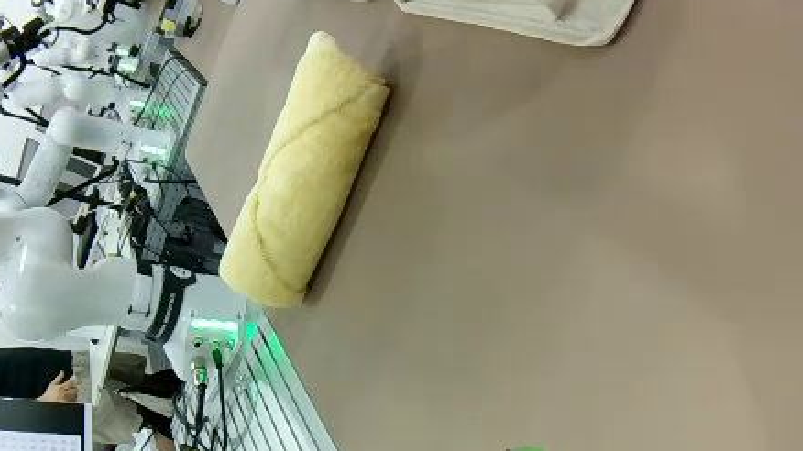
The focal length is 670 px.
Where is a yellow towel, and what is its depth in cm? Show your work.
Location: (299, 175)
Endpoints: (256, 301), (353, 58)
Span in pixels = √((353 - 256)² + (301 - 58)²) = 262 px
True span ≈ 21.8 cm
Distance from the camera = focal length · true span / span in pixels = 670 · 21.8 / 262 = 55.7 cm
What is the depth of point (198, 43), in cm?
230.7
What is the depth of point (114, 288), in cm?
99.8
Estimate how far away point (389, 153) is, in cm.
51.6
